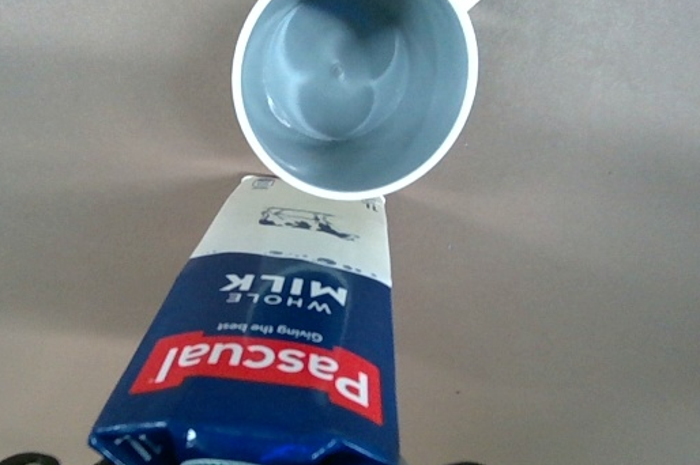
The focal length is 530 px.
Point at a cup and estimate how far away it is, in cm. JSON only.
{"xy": [354, 67], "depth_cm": 25.7}
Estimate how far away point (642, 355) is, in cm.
31.6
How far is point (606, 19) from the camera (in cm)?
25.0
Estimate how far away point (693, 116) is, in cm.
26.5
